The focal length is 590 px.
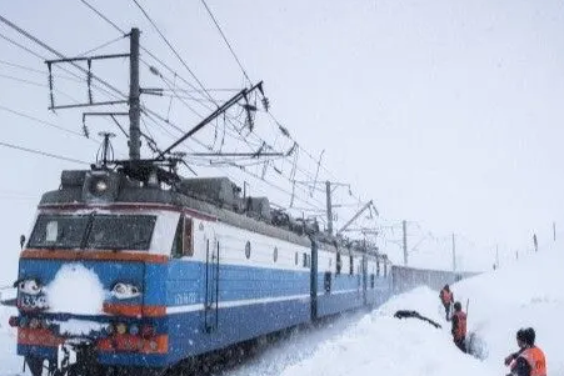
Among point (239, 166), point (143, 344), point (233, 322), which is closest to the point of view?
point (143, 344)

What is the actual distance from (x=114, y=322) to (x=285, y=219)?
8839 millimetres

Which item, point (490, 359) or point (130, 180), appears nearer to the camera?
point (130, 180)

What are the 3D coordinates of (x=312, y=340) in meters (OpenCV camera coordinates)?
(0.91, 4.63, 17.83)

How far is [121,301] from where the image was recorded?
817cm

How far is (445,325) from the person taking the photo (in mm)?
22599

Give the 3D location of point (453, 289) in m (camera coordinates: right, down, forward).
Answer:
(13.07, 7.77, 45.80)

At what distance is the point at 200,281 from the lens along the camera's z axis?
377 inches

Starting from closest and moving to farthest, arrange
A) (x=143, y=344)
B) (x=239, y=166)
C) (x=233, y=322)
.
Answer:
(x=143, y=344)
(x=233, y=322)
(x=239, y=166)

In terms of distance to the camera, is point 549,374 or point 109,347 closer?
point 109,347

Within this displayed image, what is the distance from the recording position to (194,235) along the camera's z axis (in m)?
9.30

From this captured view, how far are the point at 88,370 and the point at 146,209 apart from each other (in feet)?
8.10

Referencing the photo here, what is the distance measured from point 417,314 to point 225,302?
9.13 meters

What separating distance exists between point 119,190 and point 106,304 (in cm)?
180

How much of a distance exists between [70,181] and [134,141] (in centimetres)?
405

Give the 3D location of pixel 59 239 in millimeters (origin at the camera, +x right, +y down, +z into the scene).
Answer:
(-3382, 777, 8784)

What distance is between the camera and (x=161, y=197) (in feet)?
28.8

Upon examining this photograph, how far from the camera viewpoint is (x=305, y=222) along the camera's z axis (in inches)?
775

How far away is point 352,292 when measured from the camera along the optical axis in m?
24.7

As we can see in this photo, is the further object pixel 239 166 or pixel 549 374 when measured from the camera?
pixel 239 166

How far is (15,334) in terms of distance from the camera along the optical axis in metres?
13.3

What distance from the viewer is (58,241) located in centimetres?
876

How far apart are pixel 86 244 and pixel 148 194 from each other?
3.83 ft
